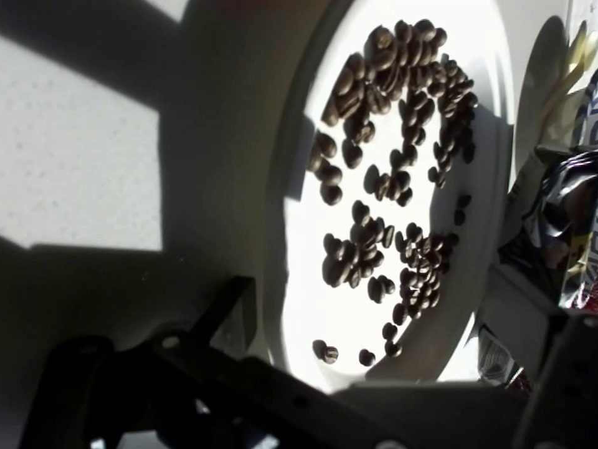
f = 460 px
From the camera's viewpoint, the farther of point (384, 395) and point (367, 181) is point (367, 181).
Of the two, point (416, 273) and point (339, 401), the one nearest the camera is point (339, 401).
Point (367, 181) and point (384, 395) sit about 11.6 cm from each other.
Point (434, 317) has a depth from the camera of 27.5 cm.
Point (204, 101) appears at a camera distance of 12.7 cm.
